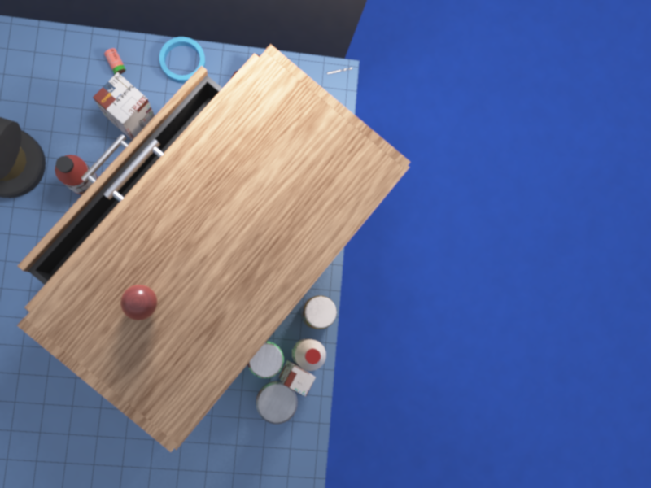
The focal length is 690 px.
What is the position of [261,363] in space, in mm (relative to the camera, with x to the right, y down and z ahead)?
(-124, 231, 1346)

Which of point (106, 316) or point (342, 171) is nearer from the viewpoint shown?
point (106, 316)

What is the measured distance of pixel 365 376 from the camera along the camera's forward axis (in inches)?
94.35

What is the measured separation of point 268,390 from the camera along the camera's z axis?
4.655 feet

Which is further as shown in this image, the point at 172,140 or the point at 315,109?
the point at 172,140

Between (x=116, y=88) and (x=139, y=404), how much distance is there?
741 millimetres

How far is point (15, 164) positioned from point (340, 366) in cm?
135.1

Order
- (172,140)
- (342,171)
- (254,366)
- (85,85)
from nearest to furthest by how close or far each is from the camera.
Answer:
(342,171)
(172,140)
(254,366)
(85,85)

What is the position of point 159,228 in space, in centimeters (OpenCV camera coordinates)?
(-20.8, -2.0, 86.5)

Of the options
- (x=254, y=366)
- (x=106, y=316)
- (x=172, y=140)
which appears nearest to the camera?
(x=106, y=316)

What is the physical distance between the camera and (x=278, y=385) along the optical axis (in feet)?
4.666

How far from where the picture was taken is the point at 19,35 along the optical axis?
1.476 metres

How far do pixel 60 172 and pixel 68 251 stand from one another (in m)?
0.208

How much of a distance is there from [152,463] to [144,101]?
2.386ft

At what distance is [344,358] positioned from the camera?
2.395m

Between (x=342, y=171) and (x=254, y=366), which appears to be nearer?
(x=342, y=171)

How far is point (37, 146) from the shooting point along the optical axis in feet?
4.660

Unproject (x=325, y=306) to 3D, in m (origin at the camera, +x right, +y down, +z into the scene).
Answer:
(0.001, 0.125, 1.388)

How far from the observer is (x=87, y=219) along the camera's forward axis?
114.8 centimetres

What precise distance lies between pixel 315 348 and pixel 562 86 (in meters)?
1.744

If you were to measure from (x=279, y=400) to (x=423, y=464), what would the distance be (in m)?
1.145

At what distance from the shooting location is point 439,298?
2458 mm

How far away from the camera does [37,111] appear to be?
1462 mm
